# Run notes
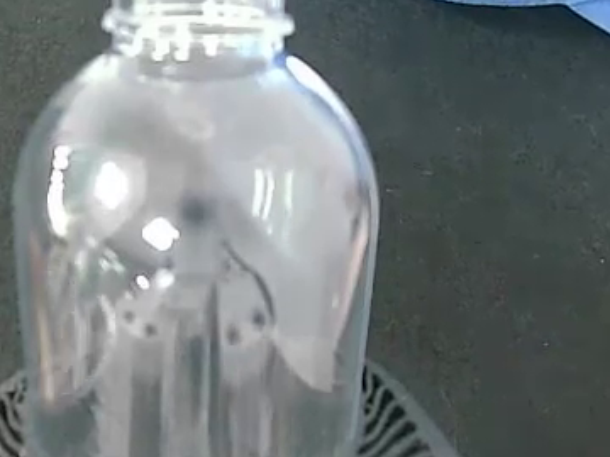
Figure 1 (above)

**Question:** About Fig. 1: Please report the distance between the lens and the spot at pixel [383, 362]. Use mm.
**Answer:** Roughly 232 millimetres.

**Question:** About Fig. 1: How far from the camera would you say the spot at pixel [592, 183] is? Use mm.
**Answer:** Approximately 249 millimetres.

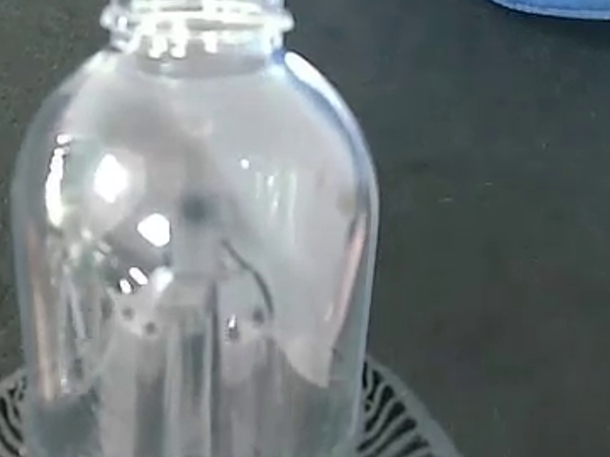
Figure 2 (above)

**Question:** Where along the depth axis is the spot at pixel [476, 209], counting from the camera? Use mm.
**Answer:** 248 millimetres from the camera.

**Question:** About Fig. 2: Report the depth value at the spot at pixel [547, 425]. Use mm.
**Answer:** Roughly 225 millimetres from the viewpoint.

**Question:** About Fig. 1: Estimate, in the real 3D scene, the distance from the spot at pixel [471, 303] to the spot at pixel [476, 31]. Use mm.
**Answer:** The distance is about 95 millimetres.

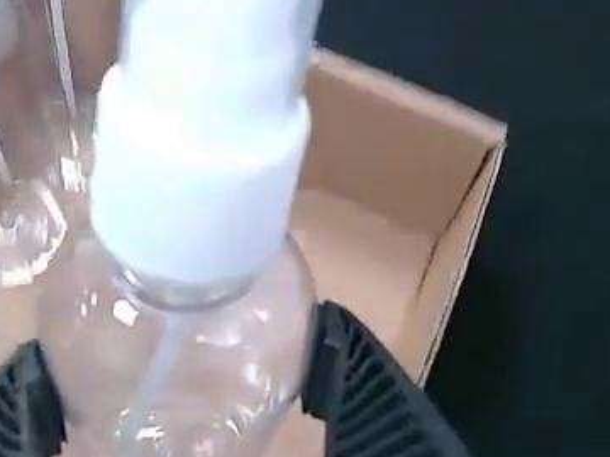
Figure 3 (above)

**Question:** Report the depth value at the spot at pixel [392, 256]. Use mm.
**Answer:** Its depth is about 263 millimetres.

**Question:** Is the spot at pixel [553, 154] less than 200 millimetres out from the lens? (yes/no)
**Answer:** No.

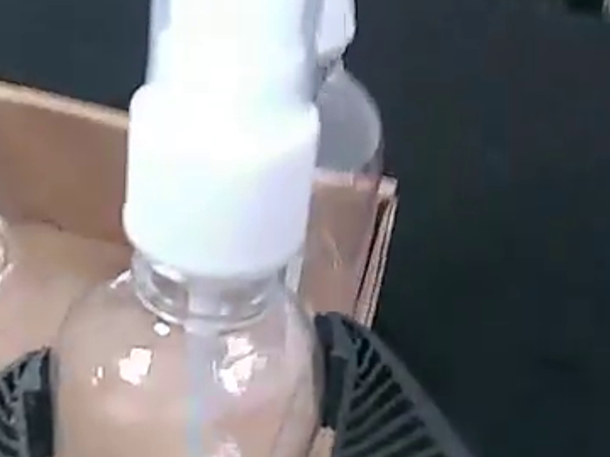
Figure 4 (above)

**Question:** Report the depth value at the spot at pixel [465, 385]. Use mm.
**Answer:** 227 millimetres from the camera.

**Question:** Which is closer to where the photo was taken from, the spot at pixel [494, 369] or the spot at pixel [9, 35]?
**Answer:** Pretty sure it's the spot at pixel [494, 369].

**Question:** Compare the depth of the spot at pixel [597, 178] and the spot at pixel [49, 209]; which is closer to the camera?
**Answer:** The nearer one is the spot at pixel [49, 209].

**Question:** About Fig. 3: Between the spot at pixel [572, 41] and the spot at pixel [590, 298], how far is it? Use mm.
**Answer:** They're about 120 millimetres apart.

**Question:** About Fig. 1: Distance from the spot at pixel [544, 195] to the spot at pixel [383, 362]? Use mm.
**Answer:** The distance is about 73 millimetres.

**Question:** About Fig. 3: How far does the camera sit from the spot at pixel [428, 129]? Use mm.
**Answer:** Around 234 millimetres.

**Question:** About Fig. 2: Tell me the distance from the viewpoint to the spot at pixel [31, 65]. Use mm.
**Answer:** Looks like 275 millimetres.

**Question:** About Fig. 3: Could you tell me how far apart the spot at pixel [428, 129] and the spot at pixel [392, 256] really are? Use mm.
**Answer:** They're about 49 millimetres apart.

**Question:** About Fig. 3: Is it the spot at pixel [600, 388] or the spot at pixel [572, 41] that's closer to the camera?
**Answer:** The spot at pixel [600, 388] is closest.

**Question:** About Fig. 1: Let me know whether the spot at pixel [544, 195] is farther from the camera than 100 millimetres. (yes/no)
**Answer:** Yes.

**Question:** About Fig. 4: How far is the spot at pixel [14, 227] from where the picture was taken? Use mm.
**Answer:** It's about 244 millimetres away.

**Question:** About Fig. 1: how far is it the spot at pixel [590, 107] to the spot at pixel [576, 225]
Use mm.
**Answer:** The distance is about 41 millimetres.

